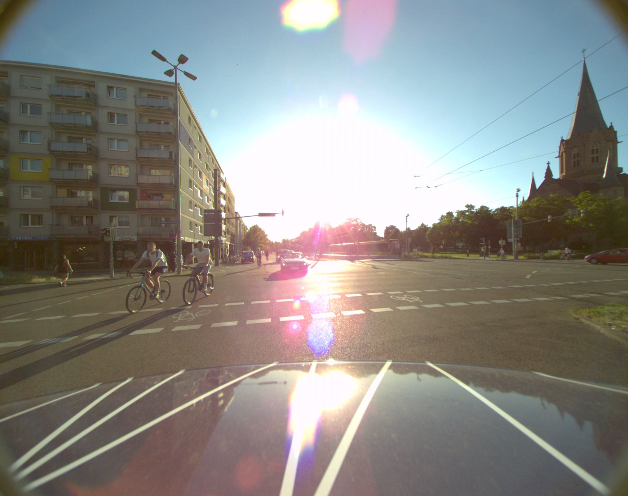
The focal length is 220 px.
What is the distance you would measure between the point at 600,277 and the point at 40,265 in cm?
4674

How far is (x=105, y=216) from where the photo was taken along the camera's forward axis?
23.6m

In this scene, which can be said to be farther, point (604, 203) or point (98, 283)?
point (604, 203)

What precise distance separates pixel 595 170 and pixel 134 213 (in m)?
125

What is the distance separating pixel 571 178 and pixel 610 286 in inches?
4271

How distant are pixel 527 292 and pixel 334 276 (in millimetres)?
8014

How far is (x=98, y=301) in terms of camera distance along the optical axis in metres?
7.69

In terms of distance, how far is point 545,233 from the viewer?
5503 centimetres

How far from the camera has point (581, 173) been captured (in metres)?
74.9

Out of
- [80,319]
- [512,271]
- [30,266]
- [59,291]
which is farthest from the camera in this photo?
[30,266]

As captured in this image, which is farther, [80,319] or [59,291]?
[59,291]

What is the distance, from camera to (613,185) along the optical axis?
214ft

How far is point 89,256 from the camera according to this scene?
25.9m

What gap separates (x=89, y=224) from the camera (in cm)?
2286

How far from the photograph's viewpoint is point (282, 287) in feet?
31.5

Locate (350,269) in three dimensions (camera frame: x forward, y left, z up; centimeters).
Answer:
(1706, -271, -149)

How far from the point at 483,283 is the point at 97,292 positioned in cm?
1699

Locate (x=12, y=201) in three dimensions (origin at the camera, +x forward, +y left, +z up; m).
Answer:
(21.88, 30.05, 4.83)

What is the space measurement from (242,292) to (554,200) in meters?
78.3

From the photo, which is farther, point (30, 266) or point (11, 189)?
point (30, 266)

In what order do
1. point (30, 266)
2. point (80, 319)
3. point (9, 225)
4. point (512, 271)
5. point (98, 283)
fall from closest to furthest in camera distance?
1. point (80, 319)
2. point (98, 283)
3. point (512, 271)
4. point (9, 225)
5. point (30, 266)

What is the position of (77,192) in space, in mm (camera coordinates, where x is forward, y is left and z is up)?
(23791, 25596, 6241)

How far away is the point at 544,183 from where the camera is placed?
7547 centimetres
